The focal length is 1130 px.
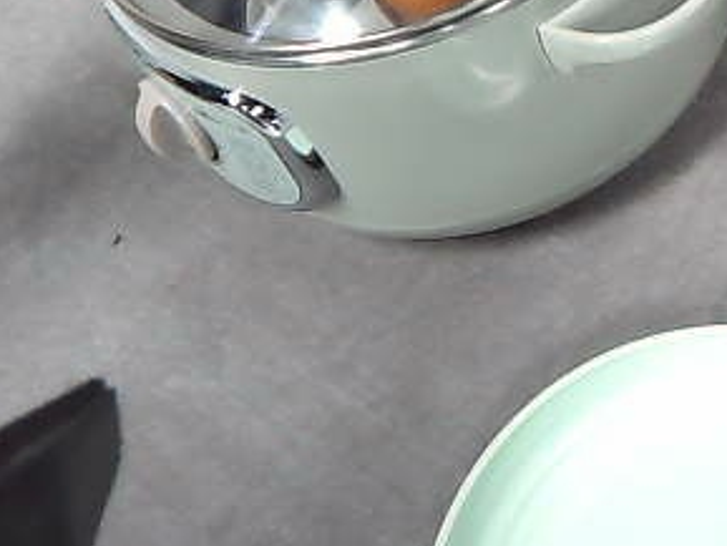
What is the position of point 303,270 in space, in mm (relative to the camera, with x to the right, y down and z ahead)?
(-25, -1, 494)

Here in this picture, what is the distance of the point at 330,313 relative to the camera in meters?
0.479

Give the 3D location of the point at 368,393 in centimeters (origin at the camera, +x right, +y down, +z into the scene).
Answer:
(0.2, 4.6, 45.5)

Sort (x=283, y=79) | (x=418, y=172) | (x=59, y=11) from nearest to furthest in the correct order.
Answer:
1. (x=283, y=79)
2. (x=418, y=172)
3. (x=59, y=11)

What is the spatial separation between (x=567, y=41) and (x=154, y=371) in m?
0.237

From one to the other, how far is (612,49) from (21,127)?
0.356m

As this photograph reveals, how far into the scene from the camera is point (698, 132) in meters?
0.453

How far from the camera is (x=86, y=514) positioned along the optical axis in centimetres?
11.0

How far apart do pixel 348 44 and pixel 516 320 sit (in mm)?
142

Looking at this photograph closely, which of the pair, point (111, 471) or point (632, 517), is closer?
point (111, 471)

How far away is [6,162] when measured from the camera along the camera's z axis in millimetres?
592

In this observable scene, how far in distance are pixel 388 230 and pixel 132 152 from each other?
0.569 ft

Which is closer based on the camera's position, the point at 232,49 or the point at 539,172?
the point at 232,49

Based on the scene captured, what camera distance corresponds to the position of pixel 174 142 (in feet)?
1.445

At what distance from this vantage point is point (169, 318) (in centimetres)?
50.9

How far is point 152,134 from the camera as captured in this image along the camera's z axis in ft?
1.429

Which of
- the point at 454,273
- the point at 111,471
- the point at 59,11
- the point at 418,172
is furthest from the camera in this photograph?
the point at 59,11

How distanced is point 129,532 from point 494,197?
190 millimetres

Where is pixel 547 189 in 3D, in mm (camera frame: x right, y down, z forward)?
(67, -30, 417)

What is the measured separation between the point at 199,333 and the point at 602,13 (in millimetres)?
229

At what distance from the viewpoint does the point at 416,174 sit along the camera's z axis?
1.321 ft

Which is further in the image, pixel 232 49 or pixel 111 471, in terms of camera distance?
pixel 232 49

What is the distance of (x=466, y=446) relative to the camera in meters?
0.429
